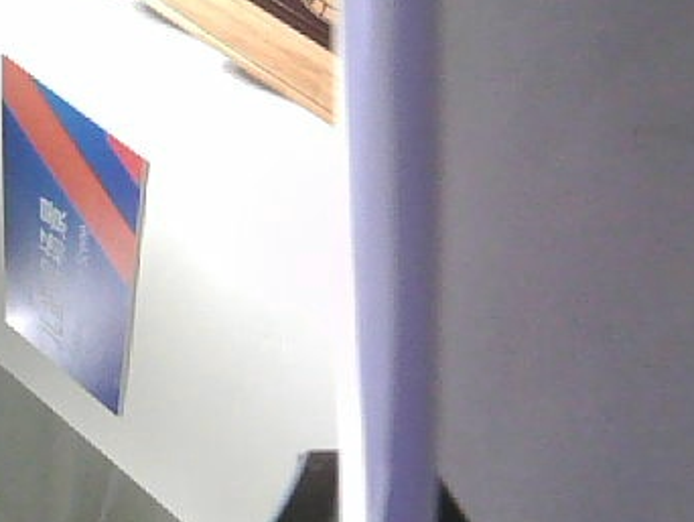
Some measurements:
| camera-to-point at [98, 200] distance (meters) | 1.48 |
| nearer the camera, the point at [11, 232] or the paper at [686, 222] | paper at [686, 222] |
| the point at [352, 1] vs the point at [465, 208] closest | point at [352, 1] |
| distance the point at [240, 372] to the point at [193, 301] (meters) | 0.12 |
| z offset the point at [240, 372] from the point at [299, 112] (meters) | 0.26 |
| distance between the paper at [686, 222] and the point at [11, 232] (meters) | 1.56 |
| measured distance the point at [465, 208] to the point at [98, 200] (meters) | 1.29 |
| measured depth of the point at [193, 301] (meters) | 1.45 |
